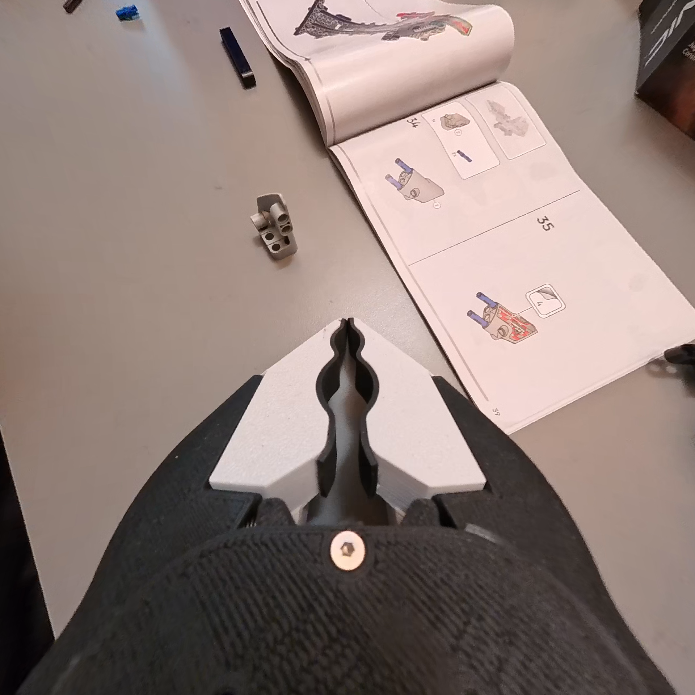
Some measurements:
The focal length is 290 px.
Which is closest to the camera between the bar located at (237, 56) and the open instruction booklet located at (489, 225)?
the open instruction booklet
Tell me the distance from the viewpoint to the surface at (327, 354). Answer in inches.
4.1 in
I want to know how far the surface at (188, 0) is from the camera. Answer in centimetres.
23.0 cm
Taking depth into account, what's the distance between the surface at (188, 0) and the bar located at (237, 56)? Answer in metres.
0.091 m
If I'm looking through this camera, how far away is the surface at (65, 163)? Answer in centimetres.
19.0 cm
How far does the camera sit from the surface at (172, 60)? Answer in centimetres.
21.3 cm
